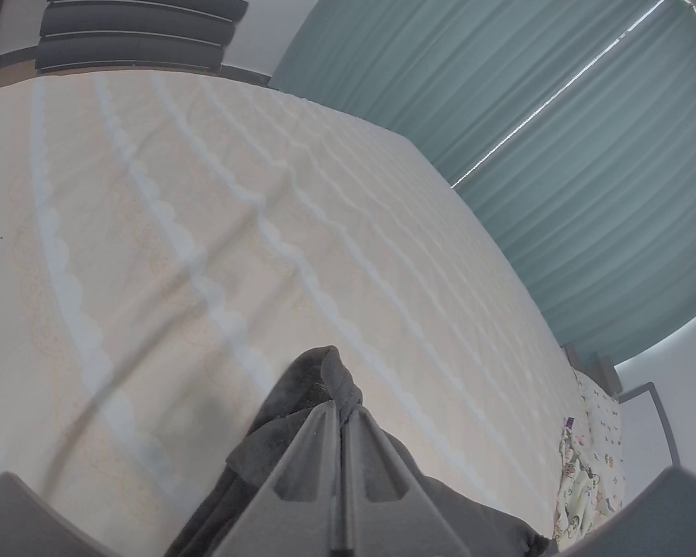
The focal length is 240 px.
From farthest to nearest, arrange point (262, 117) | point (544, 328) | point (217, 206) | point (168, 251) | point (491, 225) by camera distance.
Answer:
1. point (491, 225)
2. point (544, 328)
3. point (262, 117)
4. point (217, 206)
5. point (168, 251)

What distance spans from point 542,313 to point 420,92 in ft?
5.47

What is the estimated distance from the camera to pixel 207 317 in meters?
0.13

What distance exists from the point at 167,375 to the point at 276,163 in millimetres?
254

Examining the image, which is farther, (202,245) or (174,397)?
(202,245)

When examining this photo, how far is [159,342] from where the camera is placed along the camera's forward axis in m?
0.11

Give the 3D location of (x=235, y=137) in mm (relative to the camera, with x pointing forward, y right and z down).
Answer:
(250, -134, -171)

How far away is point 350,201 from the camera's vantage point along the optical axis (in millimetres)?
324

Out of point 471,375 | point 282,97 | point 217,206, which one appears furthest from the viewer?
point 282,97

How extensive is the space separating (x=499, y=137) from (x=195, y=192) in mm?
1583

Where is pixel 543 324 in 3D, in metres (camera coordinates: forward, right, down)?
(0.889, 0.874, 0.202)

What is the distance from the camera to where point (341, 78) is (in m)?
1.52

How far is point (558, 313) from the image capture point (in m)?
1.30

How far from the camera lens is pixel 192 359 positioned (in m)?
0.12

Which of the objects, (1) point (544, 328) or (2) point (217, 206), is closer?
(2) point (217, 206)

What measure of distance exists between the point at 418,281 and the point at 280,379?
0.23 m

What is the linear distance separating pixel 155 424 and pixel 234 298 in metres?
0.09

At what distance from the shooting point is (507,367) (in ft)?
1.24

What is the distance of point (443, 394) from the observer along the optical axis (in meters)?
0.23

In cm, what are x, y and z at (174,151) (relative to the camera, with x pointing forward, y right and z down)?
(18.2, -16.4, -12.2)

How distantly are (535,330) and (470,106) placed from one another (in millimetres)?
1293

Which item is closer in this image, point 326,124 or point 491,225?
point 326,124

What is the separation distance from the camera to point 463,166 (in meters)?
1.32
